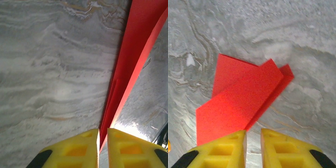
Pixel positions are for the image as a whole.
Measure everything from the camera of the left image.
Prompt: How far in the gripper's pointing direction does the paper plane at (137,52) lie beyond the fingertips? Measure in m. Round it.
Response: 0.07 m.

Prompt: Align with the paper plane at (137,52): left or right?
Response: Right.

